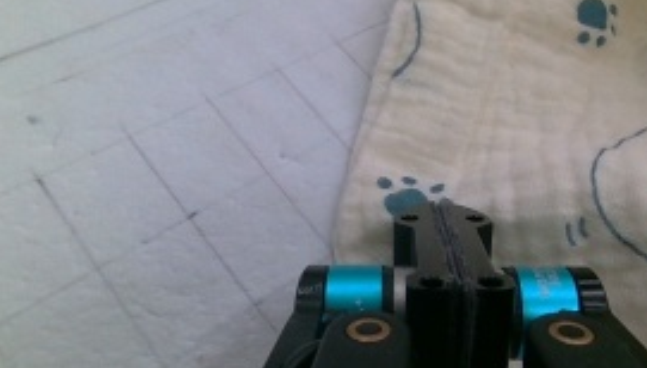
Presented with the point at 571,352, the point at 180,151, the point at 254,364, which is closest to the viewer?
the point at 571,352

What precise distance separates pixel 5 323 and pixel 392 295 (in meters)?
0.069

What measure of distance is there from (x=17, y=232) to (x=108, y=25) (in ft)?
0.187

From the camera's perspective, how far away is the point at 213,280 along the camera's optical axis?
0.347 ft

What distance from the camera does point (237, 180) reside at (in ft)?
0.388

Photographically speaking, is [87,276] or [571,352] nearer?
[571,352]

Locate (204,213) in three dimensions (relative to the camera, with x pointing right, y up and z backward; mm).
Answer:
(-25, -7, -113)

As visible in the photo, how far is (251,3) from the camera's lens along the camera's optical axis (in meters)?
0.148

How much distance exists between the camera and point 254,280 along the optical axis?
107 mm

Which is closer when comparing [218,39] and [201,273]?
[201,273]

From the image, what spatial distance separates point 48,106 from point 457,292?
3.83 inches

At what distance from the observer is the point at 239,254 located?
0.109m

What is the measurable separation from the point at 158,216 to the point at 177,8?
6.0 centimetres

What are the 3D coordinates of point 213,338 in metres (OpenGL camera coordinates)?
(-0.021, -0.029, -0.100)

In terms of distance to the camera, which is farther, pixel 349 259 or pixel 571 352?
pixel 349 259

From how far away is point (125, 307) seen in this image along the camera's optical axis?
0.101 meters

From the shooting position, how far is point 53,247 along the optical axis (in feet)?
0.346

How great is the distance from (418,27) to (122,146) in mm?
84

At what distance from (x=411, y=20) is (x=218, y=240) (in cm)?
8.4

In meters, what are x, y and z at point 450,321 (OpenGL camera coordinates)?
(0.019, -0.021, -0.075)

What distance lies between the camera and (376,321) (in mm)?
72

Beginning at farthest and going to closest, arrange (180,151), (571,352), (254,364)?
1. (180,151)
2. (254,364)
3. (571,352)

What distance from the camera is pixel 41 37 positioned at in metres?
0.132
